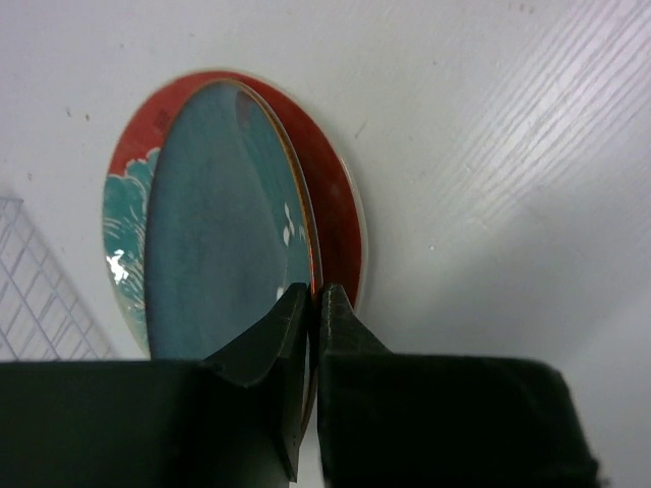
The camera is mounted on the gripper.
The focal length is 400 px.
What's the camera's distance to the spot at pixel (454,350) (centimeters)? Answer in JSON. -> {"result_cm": 21.3}
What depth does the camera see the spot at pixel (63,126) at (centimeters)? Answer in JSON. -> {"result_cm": 34.9}
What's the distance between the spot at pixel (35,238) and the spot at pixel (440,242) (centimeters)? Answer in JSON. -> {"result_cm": 39.7}
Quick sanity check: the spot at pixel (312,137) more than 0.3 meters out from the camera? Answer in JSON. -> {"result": false}
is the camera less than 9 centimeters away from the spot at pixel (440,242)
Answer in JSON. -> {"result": false}
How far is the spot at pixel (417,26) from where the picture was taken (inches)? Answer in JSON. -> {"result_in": 7.9}
